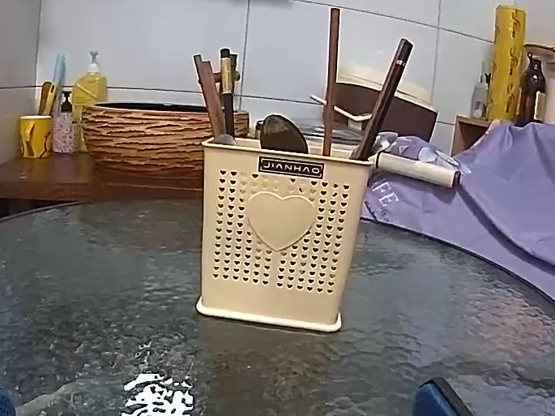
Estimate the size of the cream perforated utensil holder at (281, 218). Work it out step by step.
Real span ≈ 13.0 cm
Edges: (202, 223), (354, 245)
Span in the image = √((354 - 202)² + (245 - 223)²) = 154 px
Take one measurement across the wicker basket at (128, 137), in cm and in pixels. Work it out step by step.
Real span ≈ 14.2 cm
Edges: (143, 173), (148, 103)
Span in the image = √((148 - 143)² + (173 - 103)²) = 70 px
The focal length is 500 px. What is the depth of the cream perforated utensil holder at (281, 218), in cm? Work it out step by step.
Distance = focal length · real span / span in the image = 500 · 13.0 / 154 = 42.2 cm
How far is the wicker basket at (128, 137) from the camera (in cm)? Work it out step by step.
Distance = focal length · real span / span in the image = 500 · 14.2 / 70 = 101.4 cm
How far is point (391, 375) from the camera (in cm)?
37.1
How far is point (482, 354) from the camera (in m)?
0.41
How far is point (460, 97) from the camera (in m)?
1.39
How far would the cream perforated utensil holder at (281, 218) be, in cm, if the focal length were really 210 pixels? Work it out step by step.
Distance = focal length · real span / span in the image = 210 · 13.0 / 154 = 17.7 cm
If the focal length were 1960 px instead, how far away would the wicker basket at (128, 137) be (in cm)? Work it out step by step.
Distance = focal length · real span / span in the image = 1960 · 14.2 / 70 = 397.6 cm
